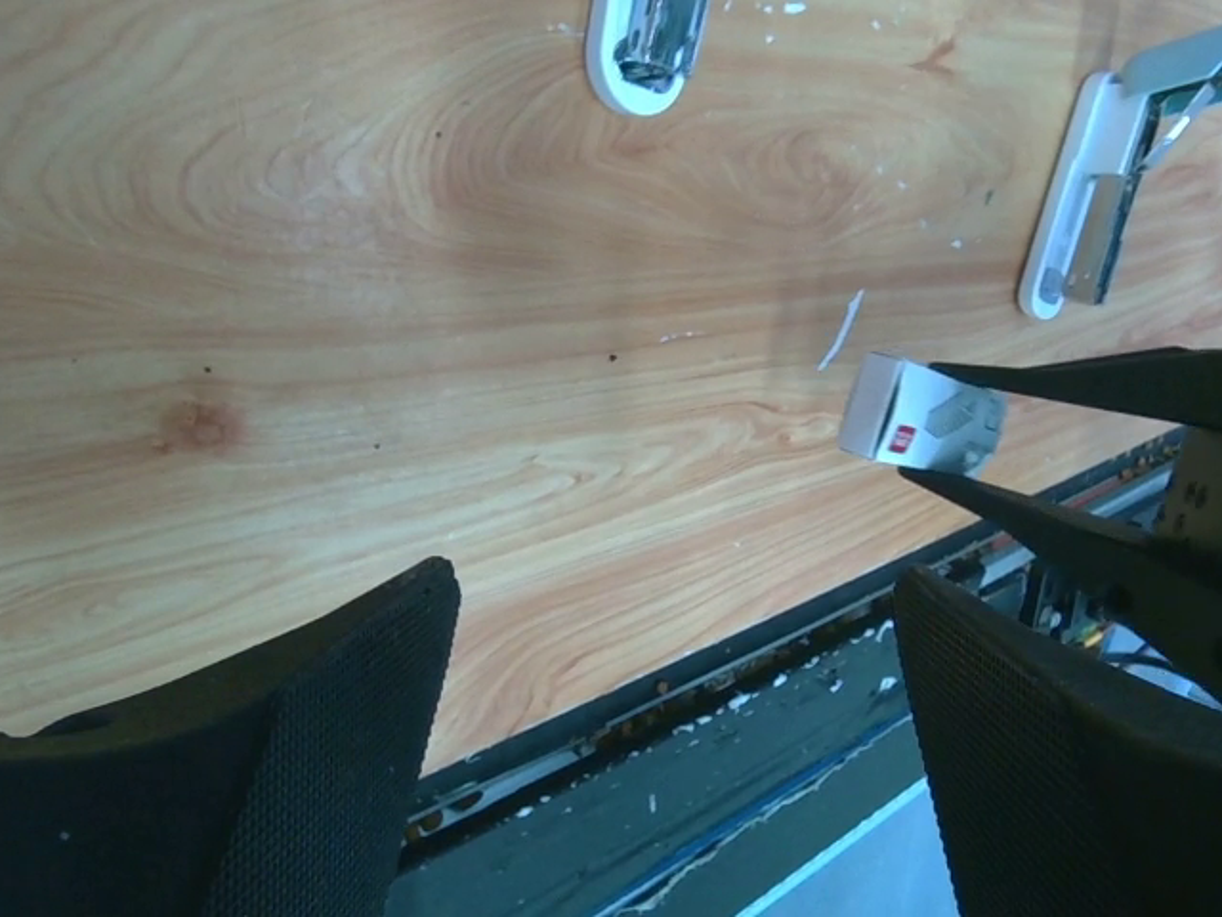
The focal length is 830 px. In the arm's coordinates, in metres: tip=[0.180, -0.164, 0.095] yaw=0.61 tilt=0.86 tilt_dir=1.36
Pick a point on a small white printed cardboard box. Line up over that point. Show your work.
Small white printed cardboard box: pixel (921, 421)
Spot straight below the gripper: (454, 448)
Gap right in the image ≈ 0.118 m
Gap up in the image ≈ 0.001 m
Image right, in the arm's axes = (cos(yaw), sin(yaw)) = (cos(0.61), sin(0.61)) = (0.820, 0.573)
Image up, in the arm's axes = (-sin(yaw), cos(yaw)) = (-0.573, 0.820)
Move = gap right · image right + gap up · image up = 0.118 · (0.820, 0.573) + 0.001 · (-0.573, 0.820) = (0.096, 0.068) m
New position = tip + move = (0.180, -0.164) + (0.096, 0.068) = (0.276, -0.096) m
Distance to move = √(0.096² + 0.068²) = 0.118 m
Already lined up (within 0.02 m)? 0.118 ≥ 0.02, so no
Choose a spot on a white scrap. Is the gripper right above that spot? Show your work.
White scrap: pixel (854, 304)
Spot straight below the gripper: (454, 448)
Gap right in the image ≈ 0.156 m
Gap up in the image ≈ 0.025 m
Image right, in the arm's axes = (cos(yaw), sin(yaw)) = (cos(0.61), sin(0.61)) = (0.820, 0.573)
Image up, in the arm's axes = (-sin(yaw), cos(yaw)) = (-0.573, 0.820)
Move = gap right · image right + gap up · image up = 0.156 · (0.820, 0.573) + 0.025 · (-0.573, 0.820) = (0.114, 0.110) m
New position = tip + move = (0.180, -0.164) + (0.114, 0.110) = (0.294, -0.054) m
Distance to move = √(0.114² + 0.110²) = 0.158 m
Lined up (within 0.02 m)? 0.158 ≥ 0.02, so no
